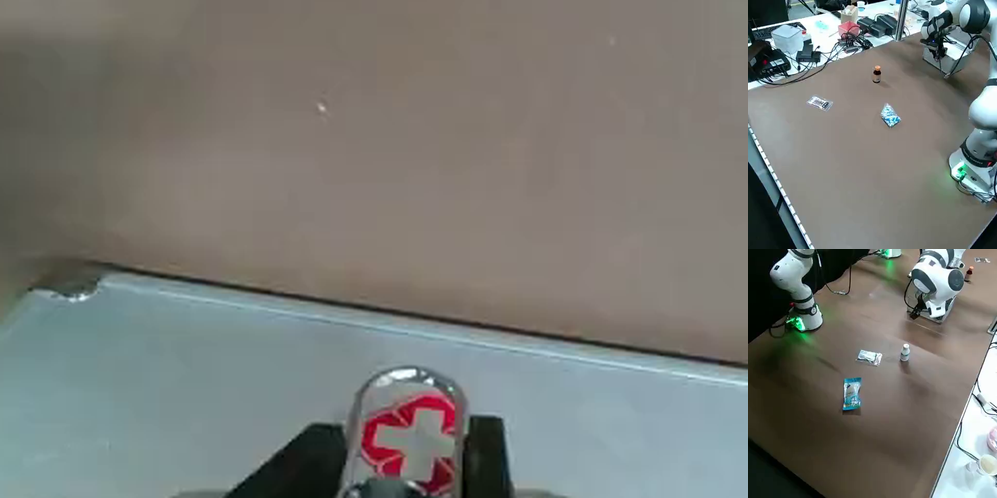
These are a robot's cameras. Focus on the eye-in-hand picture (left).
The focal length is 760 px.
Prompt: Along the gripper's pointing direction, would the red cross at (405, 440) lie beyond a 3 cm advance? Yes or no?
Response: No.

